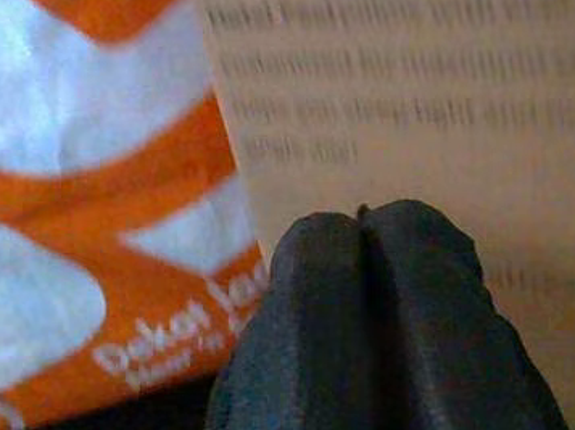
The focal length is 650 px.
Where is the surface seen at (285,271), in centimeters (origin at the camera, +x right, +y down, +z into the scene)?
(0.0, 0.7, 7.7)

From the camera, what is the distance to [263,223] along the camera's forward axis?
22.4 centimetres

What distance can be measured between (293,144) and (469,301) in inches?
5.12

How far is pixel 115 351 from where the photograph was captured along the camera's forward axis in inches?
11.36

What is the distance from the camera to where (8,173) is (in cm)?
23.7

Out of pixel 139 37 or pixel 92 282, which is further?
pixel 92 282

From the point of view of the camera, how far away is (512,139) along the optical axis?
166mm

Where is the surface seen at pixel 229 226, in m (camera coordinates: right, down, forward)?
(-0.023, 0.004, 0.261)

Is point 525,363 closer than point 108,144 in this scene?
Yes

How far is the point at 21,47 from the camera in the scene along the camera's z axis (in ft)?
0.697

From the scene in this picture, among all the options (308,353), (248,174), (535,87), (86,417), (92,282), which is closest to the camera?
(308,353)

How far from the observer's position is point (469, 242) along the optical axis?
3.67 inches

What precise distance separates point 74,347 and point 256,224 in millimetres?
113

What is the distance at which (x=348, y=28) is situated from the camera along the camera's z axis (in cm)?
16.3

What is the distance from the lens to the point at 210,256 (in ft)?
0.874

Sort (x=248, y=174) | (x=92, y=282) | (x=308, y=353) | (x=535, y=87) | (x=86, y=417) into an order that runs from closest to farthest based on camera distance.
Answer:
(x=308, y=353), (x=535, y=87), (x=248, y=174), (x=92, y=282), (x=86, y=417)

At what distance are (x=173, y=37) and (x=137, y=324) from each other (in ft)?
0.410

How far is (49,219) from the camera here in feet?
0.817

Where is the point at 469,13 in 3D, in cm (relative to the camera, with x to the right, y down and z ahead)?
(4.3, -4.7, 14.9)

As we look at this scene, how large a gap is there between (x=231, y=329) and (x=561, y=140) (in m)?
0.170

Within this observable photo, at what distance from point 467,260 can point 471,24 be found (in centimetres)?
8.3

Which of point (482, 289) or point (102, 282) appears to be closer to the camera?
point (482, 289)

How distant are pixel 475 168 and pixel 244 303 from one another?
13.5 cm
